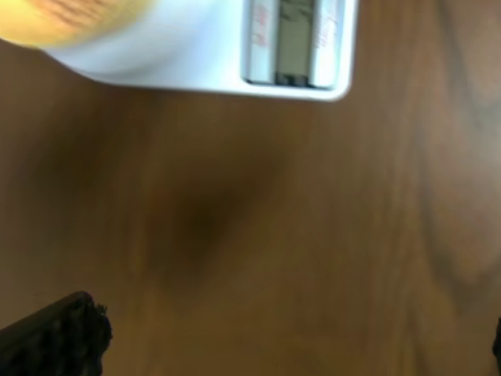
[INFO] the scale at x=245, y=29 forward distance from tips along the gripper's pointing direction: 19 cm.
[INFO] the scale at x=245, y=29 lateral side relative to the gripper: Left.
